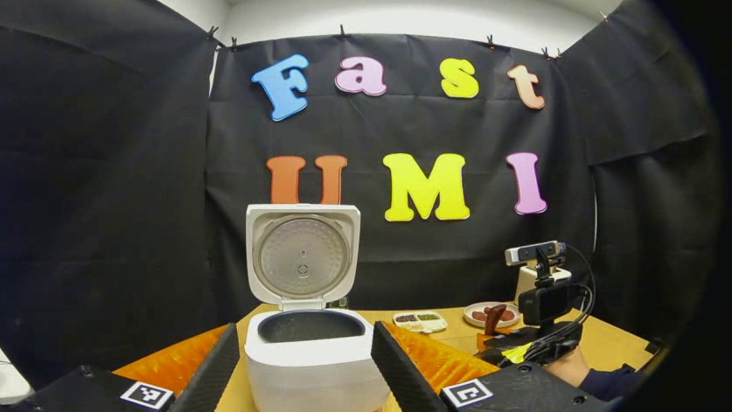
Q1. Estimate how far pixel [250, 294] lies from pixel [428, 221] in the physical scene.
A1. 73.9 centimetres.

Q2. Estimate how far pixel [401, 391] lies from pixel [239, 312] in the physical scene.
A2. 105.2 centimetres.

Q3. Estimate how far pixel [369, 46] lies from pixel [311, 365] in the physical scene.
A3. 130.4 centimetres.

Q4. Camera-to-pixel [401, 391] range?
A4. 9.4 centimetres.

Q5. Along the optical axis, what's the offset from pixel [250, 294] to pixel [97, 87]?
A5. -51.6 centimetres.

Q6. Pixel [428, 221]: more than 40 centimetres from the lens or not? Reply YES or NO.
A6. YES.

